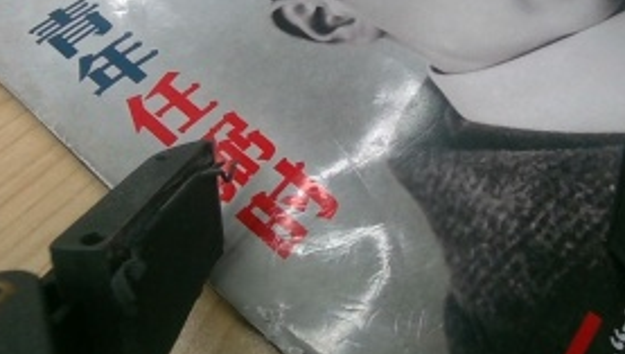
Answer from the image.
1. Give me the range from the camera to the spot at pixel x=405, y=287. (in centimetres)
9.6cm
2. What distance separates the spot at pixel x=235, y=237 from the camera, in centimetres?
10.4cm
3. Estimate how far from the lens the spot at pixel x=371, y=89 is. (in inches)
4.6in
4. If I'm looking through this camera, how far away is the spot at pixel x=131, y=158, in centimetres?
11.4cm
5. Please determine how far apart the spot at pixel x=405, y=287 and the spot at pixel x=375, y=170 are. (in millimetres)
26mm
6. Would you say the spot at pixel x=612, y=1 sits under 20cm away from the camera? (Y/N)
Y
